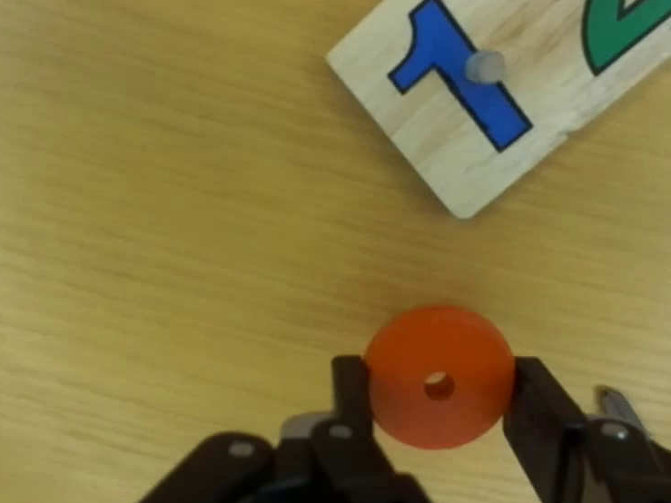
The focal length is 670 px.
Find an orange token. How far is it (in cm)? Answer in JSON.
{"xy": [438, 356], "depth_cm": 15.7}
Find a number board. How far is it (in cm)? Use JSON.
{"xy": [579, 31], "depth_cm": 15.3}
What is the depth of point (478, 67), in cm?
15.1
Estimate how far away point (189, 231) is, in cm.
18.2
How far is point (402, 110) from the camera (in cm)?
16.0
